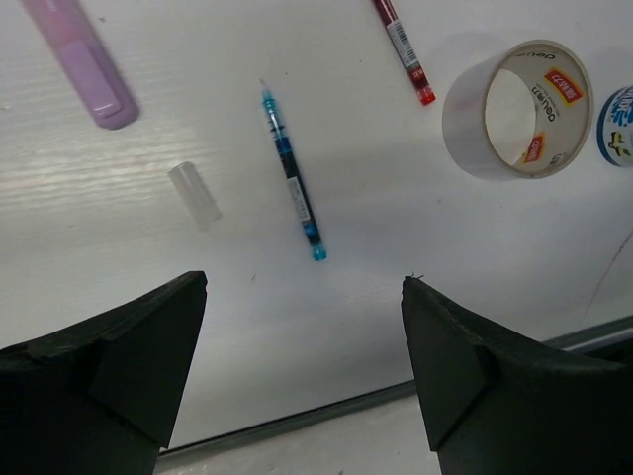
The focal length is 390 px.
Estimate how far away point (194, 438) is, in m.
0.273
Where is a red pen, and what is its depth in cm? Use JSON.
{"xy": [411, 66], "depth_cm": 25.8}
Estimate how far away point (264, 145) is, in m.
0.253
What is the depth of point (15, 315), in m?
0.235
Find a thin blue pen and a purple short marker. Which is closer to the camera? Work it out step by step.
Thin blue pen: at (278, 128), depth ~ 24.9 cm
Purple short marker: at (62, 22), depth ~ 20.7 cm
Comparison: 20.7 < 24.9
Answer: purple short marker
